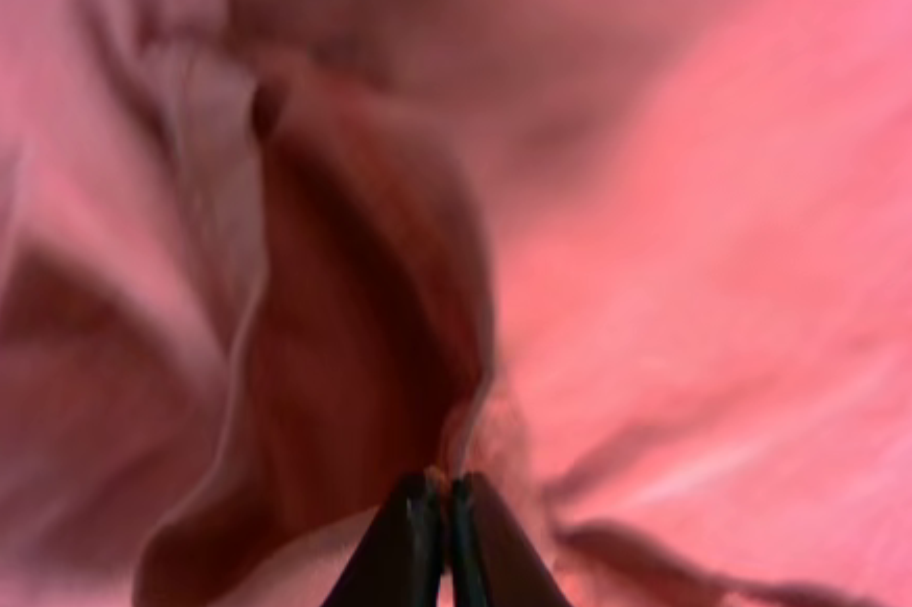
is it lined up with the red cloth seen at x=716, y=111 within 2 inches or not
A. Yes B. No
B. No
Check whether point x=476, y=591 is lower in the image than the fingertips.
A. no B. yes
B. yes
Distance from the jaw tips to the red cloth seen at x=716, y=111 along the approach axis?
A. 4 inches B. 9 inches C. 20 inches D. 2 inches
A. 4 inches
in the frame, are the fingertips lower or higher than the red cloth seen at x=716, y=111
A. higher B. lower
B. lower
